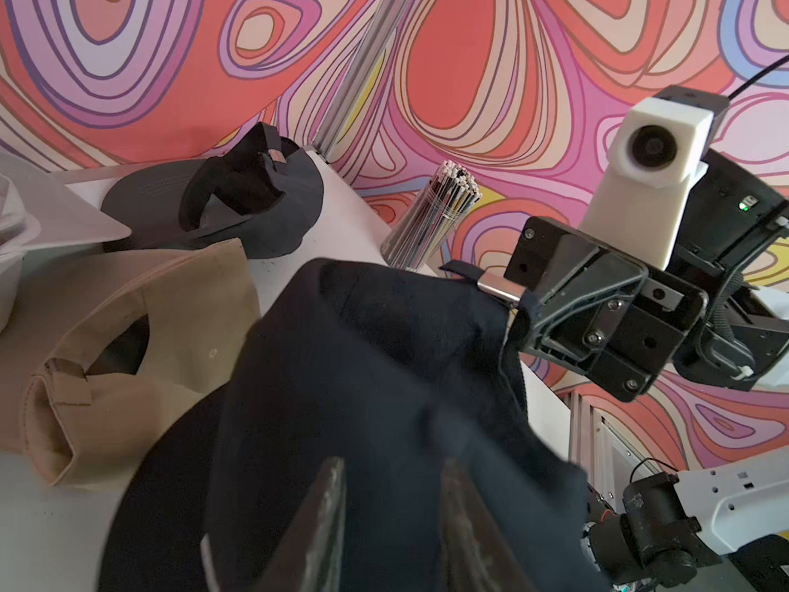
[INFO] the tan cap at (99, 285) forward offset from the fingertips along the gripper's axis: 21 cm
[INFO] the tan cap at (99, 285) left/right of gripper: left
